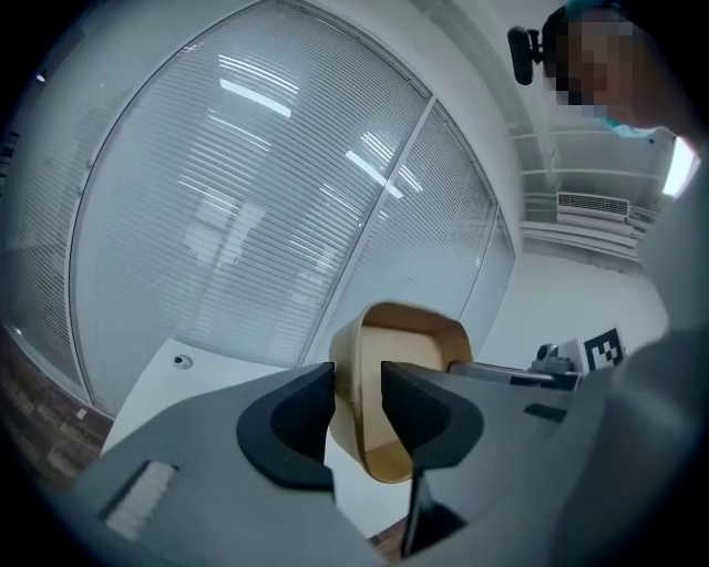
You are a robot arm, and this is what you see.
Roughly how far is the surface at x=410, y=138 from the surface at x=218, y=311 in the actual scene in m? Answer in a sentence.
The distance is about 1.048 m.
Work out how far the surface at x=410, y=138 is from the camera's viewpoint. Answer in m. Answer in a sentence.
I'd say 0.606 m.
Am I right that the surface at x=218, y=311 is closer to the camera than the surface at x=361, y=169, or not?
yep
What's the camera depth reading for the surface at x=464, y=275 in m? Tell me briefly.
Maybe 1.080 m.
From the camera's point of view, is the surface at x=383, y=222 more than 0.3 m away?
yep
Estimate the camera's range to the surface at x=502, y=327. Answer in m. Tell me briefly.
About 1.601 m from the camera.
